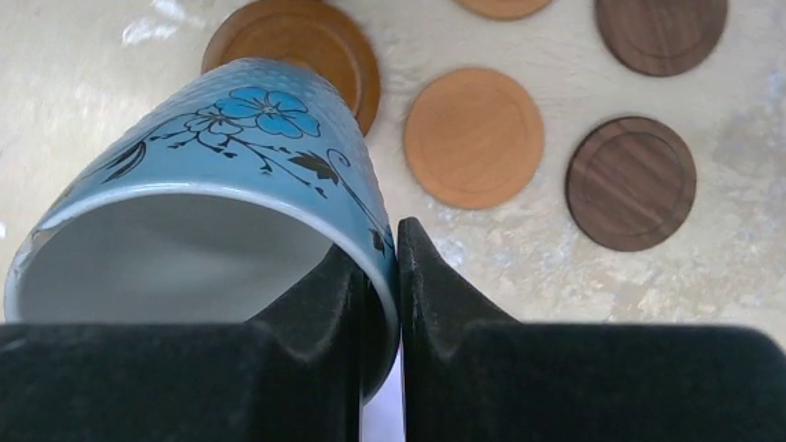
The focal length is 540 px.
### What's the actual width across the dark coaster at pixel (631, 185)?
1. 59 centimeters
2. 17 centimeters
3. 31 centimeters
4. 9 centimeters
4

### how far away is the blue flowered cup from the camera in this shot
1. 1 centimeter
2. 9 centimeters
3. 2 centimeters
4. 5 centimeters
2

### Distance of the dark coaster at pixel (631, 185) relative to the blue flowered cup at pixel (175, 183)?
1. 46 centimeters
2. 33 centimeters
2

